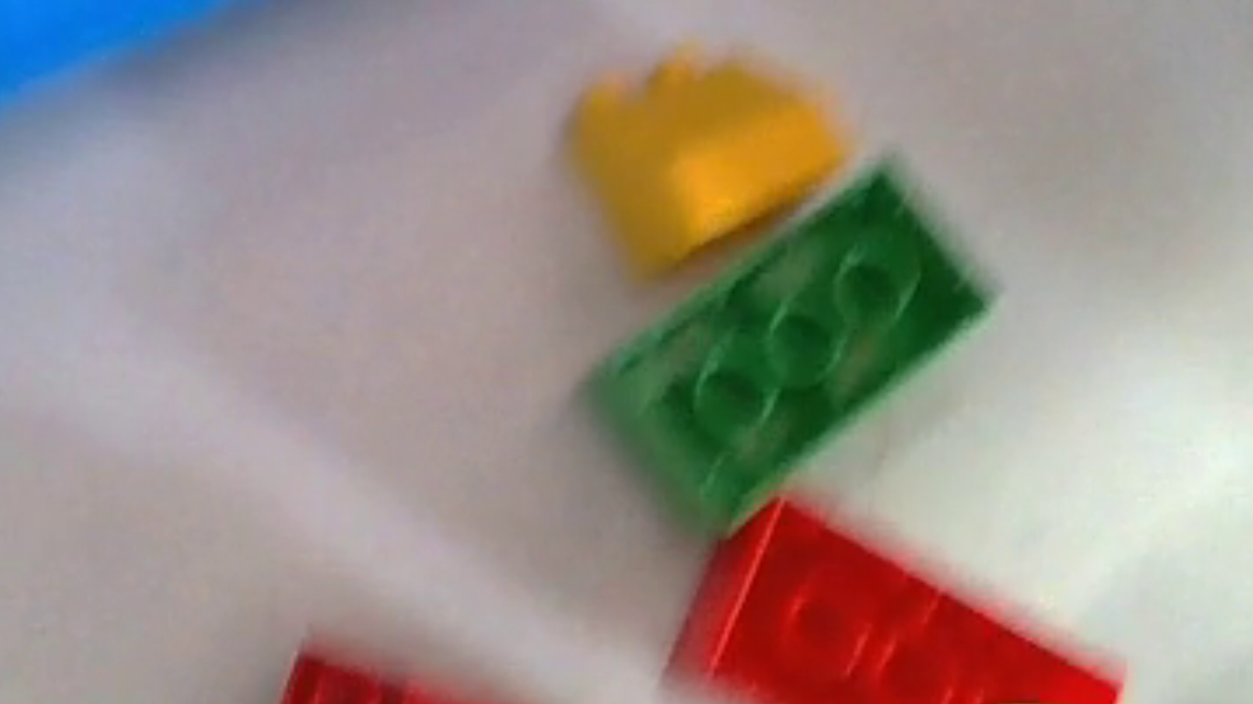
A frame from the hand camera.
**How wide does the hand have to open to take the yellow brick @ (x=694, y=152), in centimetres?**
Around 3.8cm, I'd say.

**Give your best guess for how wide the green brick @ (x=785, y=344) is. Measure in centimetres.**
3.1cm

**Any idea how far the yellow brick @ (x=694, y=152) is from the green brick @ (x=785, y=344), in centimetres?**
I'd say 3.6cm.

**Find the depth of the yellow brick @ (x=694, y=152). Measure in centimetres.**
Its depth is about 21.7cm.

